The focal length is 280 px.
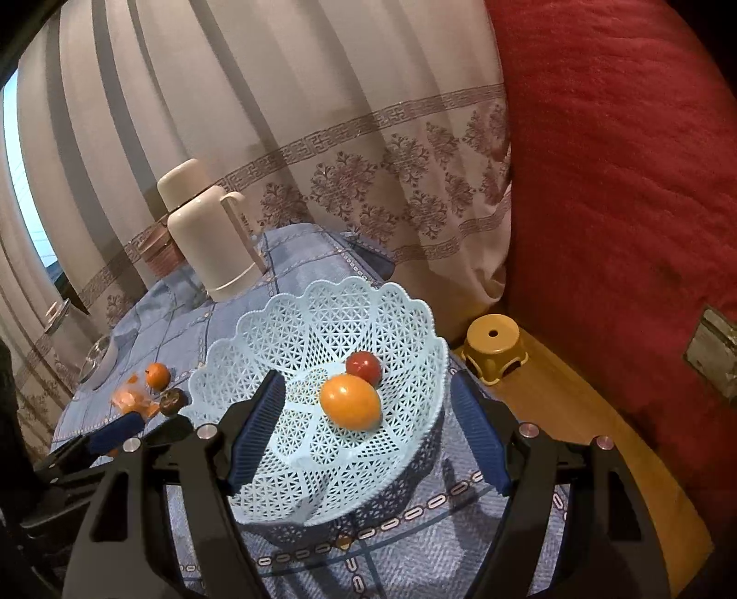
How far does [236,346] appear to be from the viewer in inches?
10.16

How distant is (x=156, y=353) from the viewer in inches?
15.52

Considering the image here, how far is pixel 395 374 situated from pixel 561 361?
98.6 cm

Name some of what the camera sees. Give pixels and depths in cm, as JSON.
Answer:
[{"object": "orange fruit", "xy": [351, 402], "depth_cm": 17.9}, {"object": "small red fruit", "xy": [364, 365], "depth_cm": 21.7}, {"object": "light blue lattice basket", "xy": [259, 337], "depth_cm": 26.9}, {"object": "white thermos", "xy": [211, 244], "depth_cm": 40.6}, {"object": "yellow stool", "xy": [495, 346], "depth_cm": 90.8}, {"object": "dark brown fruit", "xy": [172, 400], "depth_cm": 26.5}]

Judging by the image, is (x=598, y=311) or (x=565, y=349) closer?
(x=598, y=311)

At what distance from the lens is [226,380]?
0.240 meters

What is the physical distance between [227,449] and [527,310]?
1.134m

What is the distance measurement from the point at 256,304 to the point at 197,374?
0.596ft

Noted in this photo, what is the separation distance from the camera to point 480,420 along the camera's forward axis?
0.082 m

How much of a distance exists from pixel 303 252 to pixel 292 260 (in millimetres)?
25

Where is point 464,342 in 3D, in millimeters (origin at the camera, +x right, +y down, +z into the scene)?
(400, 163, 1086)

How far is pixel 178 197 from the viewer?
36.0 centimetres

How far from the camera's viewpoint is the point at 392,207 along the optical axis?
0.757 metres

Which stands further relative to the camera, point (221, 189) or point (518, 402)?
point (518, 402)

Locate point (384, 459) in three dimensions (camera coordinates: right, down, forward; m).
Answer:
(0.012, 0.098, 0.157)

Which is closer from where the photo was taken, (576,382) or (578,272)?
(578,272)

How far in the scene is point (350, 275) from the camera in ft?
1.268

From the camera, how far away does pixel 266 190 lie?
2.070ft
